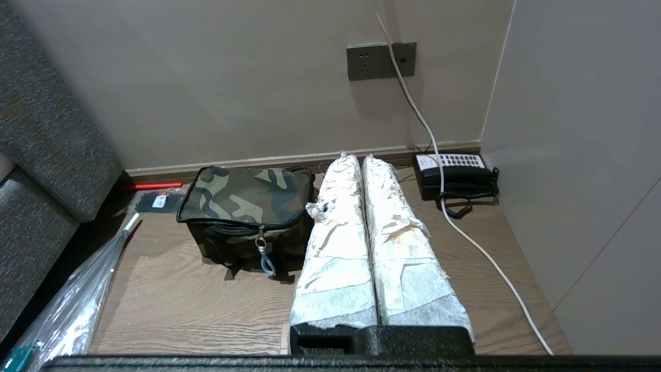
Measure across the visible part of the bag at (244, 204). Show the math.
Actual size ≈ 25.6 cm
Edge pixels: (243, 265), (245, 168)
Size in the image = √((245 - 243)² + (265 - 168)²) = 97 px
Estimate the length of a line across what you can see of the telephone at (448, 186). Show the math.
Actual size ≈ 21.7 cm
Edge pixels: (418, 186), (497, 186)
Size in the image = 497 - 418 = 79 px
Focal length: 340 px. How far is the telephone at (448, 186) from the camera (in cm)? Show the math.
Depth = focal length × actual size / size in the image = 340 × 21.7 / 79 = 93.4 cm
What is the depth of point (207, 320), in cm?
78.9
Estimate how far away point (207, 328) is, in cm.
77.5
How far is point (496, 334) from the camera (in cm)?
70.3
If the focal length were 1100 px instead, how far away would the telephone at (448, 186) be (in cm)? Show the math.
Depth = focal length × actual size / size in the image = 1100 × 21.7 / 79 = 302.2 cm
